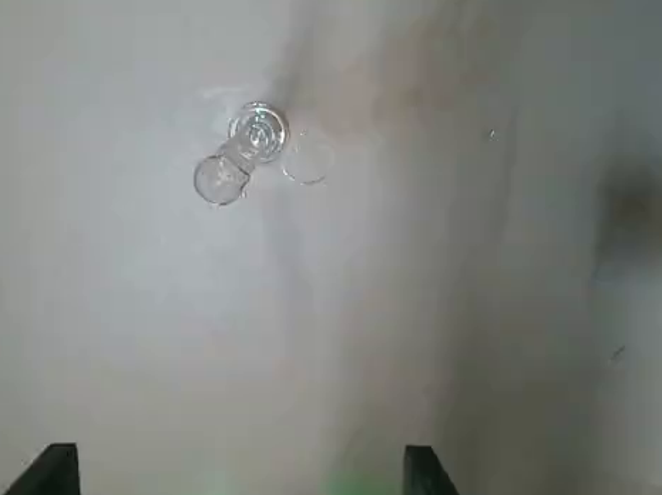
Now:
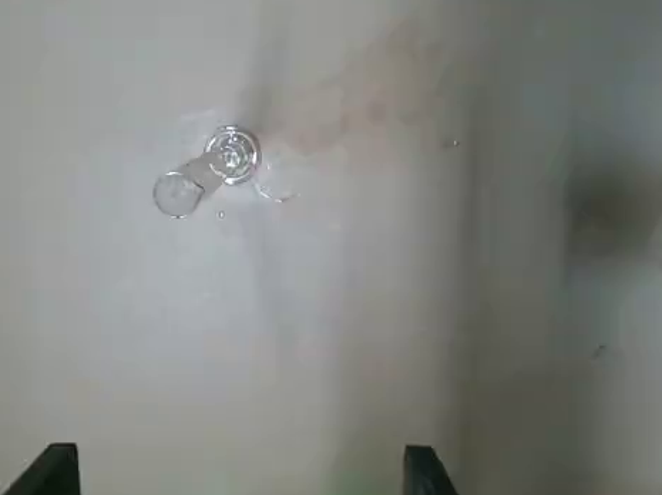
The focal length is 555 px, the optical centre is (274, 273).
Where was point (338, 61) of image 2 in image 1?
[376, 40]
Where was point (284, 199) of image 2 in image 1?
[309, 183]
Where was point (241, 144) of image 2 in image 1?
[268, 122]
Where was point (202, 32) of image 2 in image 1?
[234, 0]
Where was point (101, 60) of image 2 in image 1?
[123, 24]
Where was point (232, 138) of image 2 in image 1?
[259, 116]
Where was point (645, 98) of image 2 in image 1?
out of view
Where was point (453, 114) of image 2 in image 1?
[492, 103]
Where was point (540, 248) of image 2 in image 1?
[569, 246]
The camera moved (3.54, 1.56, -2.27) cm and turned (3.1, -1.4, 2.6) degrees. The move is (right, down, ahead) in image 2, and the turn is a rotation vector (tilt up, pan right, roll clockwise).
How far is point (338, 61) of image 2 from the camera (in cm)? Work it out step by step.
Match in image 1: (376, 40)
Lens distortion: small
Corrected for the turn = (376, 40) rotated by (-3.1, 1.4, -2.6) degrees = (378, 69)
Parallax in x = 378 − 338 = 40 px
Pixels from centre = 378 − 274 = 104 px
Depth = (focal length × move right − pixels from centre × move ahead) / parallax = (555 × 3.54 − 104 × (-2.27)) / 40 = (1964.7 − (-236.08)) / 40 = 2200.78 / 40 = 55.0 cm
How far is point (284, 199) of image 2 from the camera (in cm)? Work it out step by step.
Match in image 1: (309, 183)
Lens distortion: small
Corrected for the turn = (309, 183) rotated by (-3.1, 1.4, -2.6) degrees = (319, 212)
Parallax in x = 319 − 284 = 35 px
Pixels from centre = 319 − 274 = 45 px
Depth = (focal length × move right − pixels from centre × move ahead) / parallax = (555 × 3.54 − 45 × (-2.27)) / 35 = (1964.7 − (-102.15)) / 35 = 2066.85 / 35 = 59.1 cm
